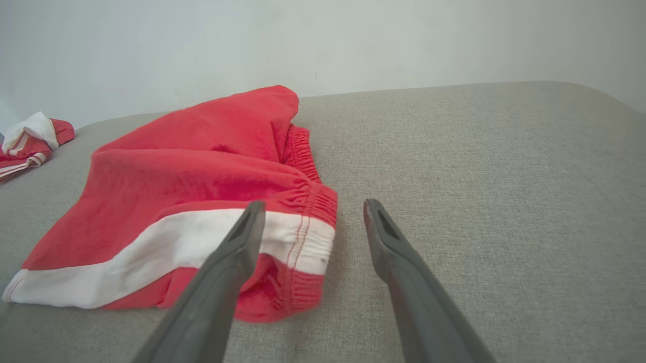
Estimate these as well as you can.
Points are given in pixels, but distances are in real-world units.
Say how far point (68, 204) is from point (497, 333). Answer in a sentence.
I get 41.9 cm.
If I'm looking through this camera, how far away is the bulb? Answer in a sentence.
There isn't a bulb in this view.
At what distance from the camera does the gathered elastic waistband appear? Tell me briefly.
Looks like 14.0 cm.
